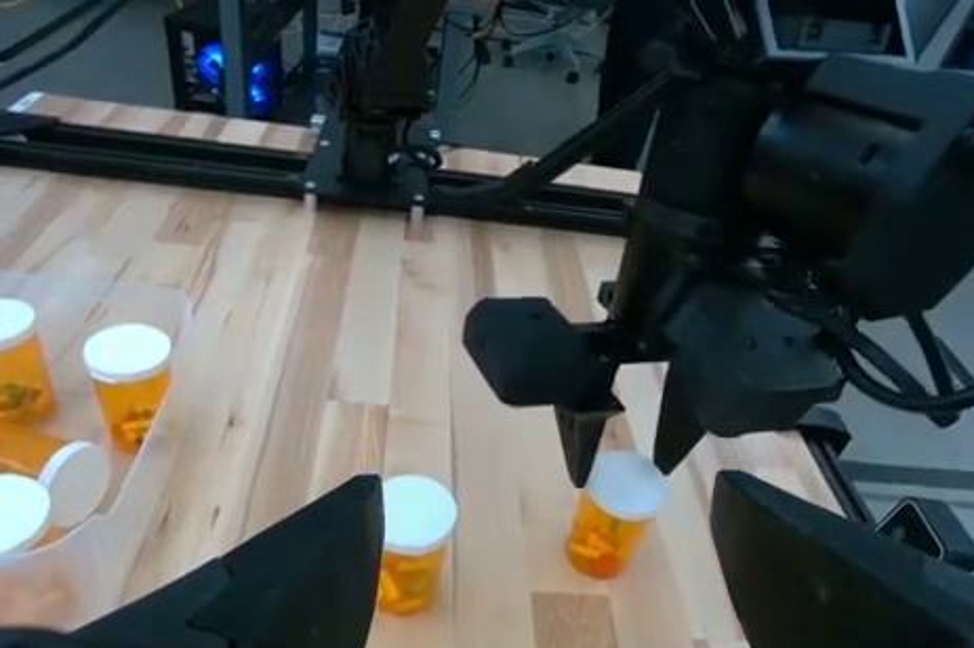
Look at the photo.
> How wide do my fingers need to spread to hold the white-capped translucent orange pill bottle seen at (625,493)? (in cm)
4.0
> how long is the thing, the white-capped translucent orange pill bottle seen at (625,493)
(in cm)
7.8
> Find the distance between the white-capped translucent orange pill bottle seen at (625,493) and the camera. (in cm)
36.7
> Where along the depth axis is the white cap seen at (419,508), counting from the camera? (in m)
0.336
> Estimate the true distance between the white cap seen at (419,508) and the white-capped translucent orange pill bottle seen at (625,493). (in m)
0.112
